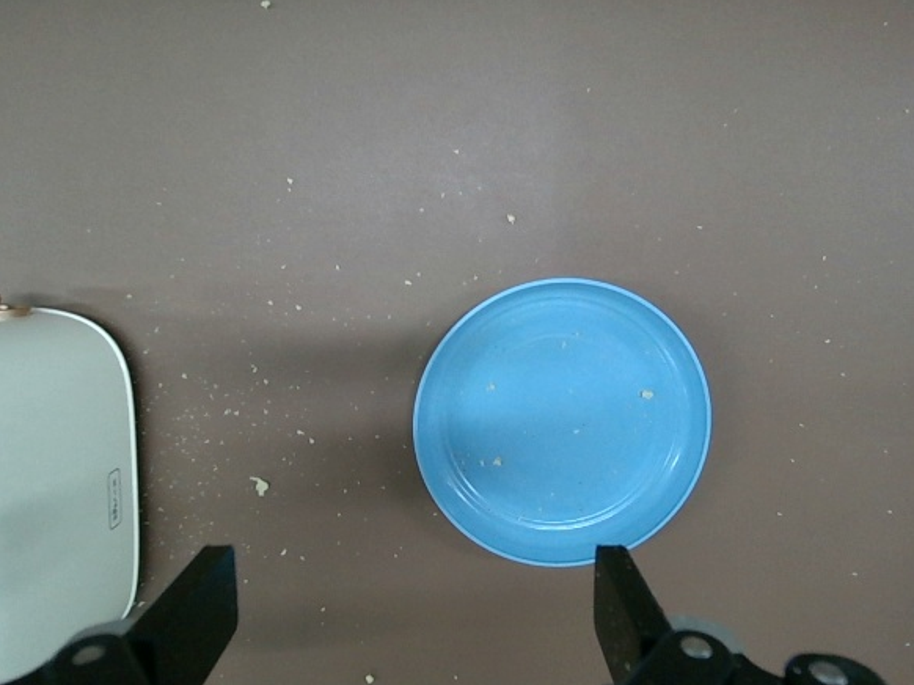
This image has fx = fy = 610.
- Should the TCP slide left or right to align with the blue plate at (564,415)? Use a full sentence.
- Compared with the jaws, the blue plate is off to the right.
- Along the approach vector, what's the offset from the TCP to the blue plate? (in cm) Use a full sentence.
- Measured along the approach axis, the fingertips are short of the blue plate by 25.8 centimeters.
